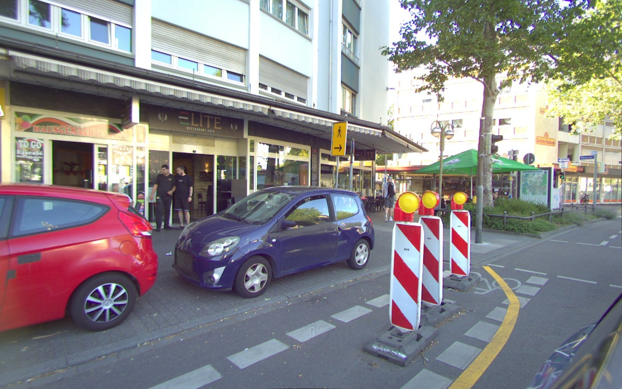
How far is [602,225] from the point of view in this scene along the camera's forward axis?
41.3ft

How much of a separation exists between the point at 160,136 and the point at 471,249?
9.17 meters

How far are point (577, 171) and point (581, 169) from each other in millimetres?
1683

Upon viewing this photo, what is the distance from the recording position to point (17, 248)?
283 cm

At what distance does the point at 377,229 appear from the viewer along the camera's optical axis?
10636 mm

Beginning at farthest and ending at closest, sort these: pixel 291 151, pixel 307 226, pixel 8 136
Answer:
pixel 291 151
pixel 8 136
pixel 307 226

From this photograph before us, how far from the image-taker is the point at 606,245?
8445 millimetres

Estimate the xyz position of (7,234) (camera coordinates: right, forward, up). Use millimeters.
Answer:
(-2641, 2838, -367)

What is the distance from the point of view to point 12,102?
7.02 meters

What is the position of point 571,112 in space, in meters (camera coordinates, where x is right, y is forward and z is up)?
(21.93, 26.68, 6.26)

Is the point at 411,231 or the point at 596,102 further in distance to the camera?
the point at 596,102

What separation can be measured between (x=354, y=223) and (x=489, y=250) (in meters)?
4.11

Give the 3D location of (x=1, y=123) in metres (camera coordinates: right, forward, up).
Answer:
(-6.45, 6.80, 1.36)

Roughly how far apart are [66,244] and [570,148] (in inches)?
1628

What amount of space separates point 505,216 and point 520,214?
2.14 feet

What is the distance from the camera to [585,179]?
33.7 metres

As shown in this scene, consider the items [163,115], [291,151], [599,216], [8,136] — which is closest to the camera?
[8,136]

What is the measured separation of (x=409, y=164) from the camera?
32336 mm

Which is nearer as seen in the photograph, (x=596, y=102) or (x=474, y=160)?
(x=474, y=160)

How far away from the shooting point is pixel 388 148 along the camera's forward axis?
65.2 feet

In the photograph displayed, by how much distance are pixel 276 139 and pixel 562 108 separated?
2834 cm

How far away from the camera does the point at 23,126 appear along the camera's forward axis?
23.5 ft

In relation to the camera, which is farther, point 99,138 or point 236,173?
point 236,173
